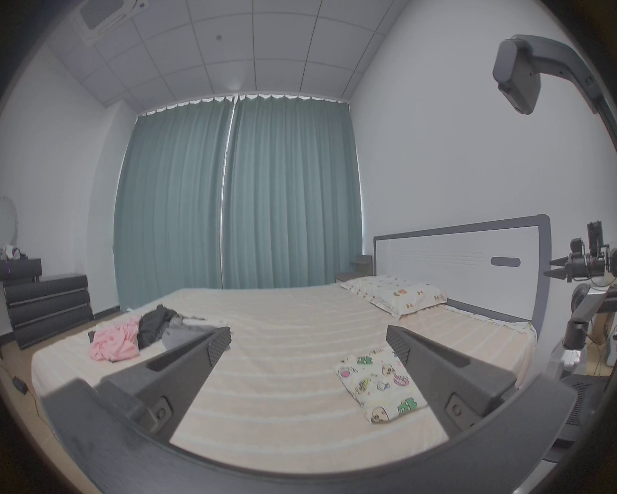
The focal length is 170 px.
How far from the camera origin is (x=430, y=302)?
0.782 meters

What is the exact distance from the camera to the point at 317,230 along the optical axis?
189.9cm

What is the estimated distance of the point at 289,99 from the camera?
1.859 metres

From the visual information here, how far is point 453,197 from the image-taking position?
749 millimetres

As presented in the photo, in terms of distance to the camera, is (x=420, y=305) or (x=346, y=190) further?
(x=346, y=190)

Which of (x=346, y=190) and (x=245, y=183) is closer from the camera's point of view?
(x=245, y=183)

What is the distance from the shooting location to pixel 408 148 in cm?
107.2

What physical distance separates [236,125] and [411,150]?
79.21 inches

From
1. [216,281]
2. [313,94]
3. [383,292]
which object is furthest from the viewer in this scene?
[313,94]

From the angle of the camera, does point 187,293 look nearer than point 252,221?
Yes

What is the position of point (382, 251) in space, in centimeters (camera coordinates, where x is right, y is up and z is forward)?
(74.2, -4.1, 155.8)

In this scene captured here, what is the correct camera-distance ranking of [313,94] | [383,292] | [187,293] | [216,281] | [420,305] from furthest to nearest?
[313,94] > [216,281] > [187,293] > [383,292] > [420,305]

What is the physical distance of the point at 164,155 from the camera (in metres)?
1.548

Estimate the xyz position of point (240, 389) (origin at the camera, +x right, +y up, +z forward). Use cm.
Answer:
(-17.6, -37.5, 33.7)

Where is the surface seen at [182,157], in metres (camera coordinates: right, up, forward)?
(-1.540, 1.107, 1.593)

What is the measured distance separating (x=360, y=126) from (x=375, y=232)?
1.408 metres

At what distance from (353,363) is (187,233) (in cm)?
194.7

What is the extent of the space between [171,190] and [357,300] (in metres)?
2.239

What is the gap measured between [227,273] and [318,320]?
129.1cm

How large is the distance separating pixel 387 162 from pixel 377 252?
897mm

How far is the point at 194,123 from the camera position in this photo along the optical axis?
1.619 m

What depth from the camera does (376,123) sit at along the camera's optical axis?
4.743ft

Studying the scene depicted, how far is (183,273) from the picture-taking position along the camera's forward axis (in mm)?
1582
